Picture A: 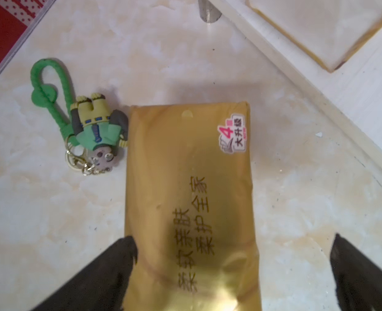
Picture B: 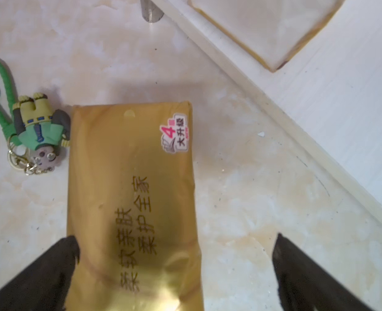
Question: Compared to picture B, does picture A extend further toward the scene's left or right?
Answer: left

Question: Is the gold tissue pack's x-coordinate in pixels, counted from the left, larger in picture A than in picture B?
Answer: yes

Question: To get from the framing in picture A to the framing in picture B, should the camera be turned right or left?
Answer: right

